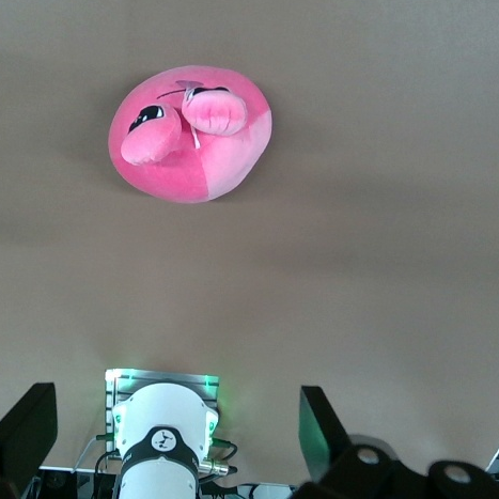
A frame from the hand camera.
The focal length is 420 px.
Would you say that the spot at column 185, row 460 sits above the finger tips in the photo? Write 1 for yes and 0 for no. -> 0
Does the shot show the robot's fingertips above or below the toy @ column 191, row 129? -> below
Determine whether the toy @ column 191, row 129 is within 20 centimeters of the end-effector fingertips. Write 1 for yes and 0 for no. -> 0
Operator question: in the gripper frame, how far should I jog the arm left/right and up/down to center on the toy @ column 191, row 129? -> left 0.4 centimeters, up 13.8 centimeters
